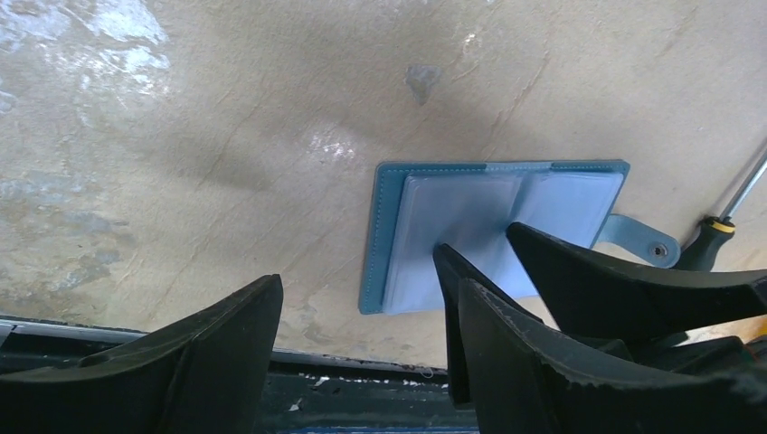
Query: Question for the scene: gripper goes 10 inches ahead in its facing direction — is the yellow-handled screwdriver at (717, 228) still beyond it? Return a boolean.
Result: False
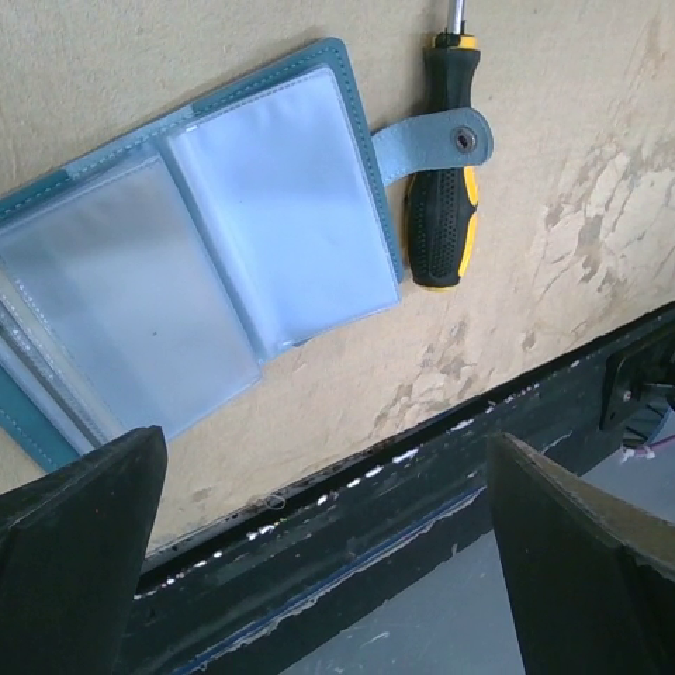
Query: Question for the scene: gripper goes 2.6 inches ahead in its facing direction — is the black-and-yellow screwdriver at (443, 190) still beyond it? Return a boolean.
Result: True
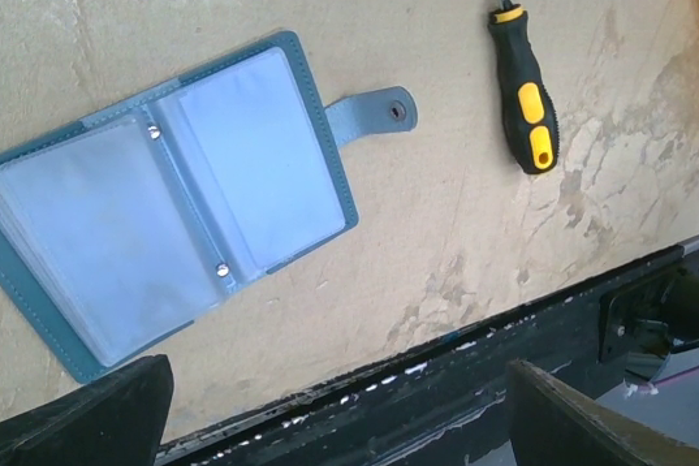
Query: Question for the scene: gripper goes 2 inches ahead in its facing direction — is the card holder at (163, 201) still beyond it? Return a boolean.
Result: True
